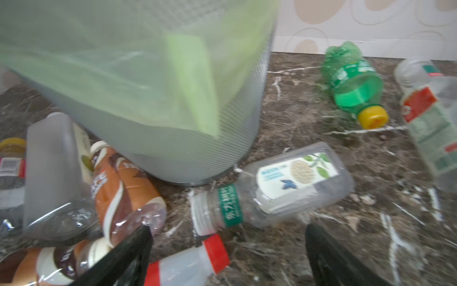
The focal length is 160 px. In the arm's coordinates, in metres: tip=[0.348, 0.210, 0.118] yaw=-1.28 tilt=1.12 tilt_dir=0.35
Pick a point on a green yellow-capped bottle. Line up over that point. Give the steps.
Green yellow-capped bottle: pixel (353, 79)
Where the gripper would land: (237, 251)
Offset right in the image ≈ 0.187 m
Offset up in the image ≈ 0.200 m
Image right, in the arm's axes = (cos(yaw), sin(yaw)) = (cos(-1.28), sin(-1.28)) = (0.287, -0.958)
Image up, in the arm's axes = (-sin(yaw), cos(yaw)) = (0.958, 0.287)
Move = offset right × image right + offset up × image up = 0.187 × (0.287, -0.958) + 0.200 × (0.958, 0.287) = (0.245, -0.122) m
Target = tip + move = (0.348, 0.210) + (0.245, -0.122) = (0.593, 0.088) m
Length of the move = √(0.245² + (-0.122)²) = 0.274 m
Lined up already (within 0.02 m)? 0.274 ≥ 0.02, so no
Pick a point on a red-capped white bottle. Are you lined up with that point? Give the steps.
Red-capped white bottle: pixel (186, 268)
Where the gripper would land: (237, 251)
Offset right in the image ≈ -0.046 m
Offset up in the image ≈ -0.014 m
Image right, in the arm's axes = (cos(yaw), sin(yaw)) = (cos(-1.28), sin(-1.28)) = (0.287, -0.958)
Image up, in the arm's axes = (-sin(yaw), cos(yaw)) = (0.958, 0.287)
Move = offset right × image right + offset up × image up = -0.046 × (0.287, -0.958) + (-0.014) × (0.958, 0.287) = (-0.027, 0.040) m
Target = tip + move = (0.348, 0.210) + (-0.027, 0.040) = (0.321, 0.250) m
Length of the move = √((-0.027)² + 0.040²) = 0.048 m
Lined up (within 0.02 m)? 0.048 ≥ 0.02, so no
